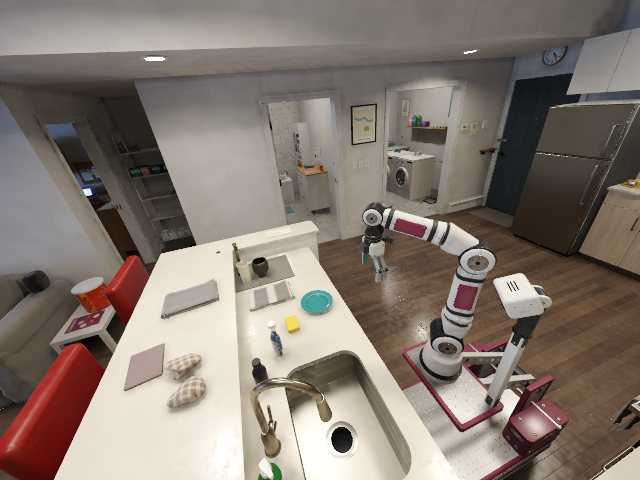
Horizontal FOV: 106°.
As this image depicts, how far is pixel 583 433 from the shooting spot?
1503 millimetres

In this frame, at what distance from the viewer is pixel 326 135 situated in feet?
14.134

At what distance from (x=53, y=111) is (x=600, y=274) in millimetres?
6066

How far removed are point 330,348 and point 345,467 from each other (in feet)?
1.390

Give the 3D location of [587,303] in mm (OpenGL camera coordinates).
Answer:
(2639, -626, -2377)

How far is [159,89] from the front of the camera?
7.941 feet

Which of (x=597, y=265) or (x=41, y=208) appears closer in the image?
(x=41, y=208)

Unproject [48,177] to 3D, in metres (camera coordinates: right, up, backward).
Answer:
(-2.436, 0.561, -2.162)

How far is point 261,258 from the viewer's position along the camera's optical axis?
5.613 ft

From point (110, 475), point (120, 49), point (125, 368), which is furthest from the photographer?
point (120, 49)

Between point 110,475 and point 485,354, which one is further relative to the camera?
point 485,354

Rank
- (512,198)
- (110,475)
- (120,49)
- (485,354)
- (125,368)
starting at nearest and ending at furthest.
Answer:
(110,475)
(125,368)
(485,354)
(120,49)
(512,198)

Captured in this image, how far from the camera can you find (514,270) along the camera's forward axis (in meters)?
2.905

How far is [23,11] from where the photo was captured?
1287 millimetres

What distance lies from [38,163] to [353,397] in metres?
3.122

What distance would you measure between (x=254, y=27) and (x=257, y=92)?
113.0cm

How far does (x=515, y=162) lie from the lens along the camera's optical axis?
392.9 cm

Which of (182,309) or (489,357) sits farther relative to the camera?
(489,357)

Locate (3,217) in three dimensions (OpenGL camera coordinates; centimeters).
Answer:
(-285.9, 20.3, -217.6)

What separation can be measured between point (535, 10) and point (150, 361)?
13.044ft

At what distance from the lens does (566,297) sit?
2467 millimetres

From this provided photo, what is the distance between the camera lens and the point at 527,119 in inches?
143.09

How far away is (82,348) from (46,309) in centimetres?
185.1
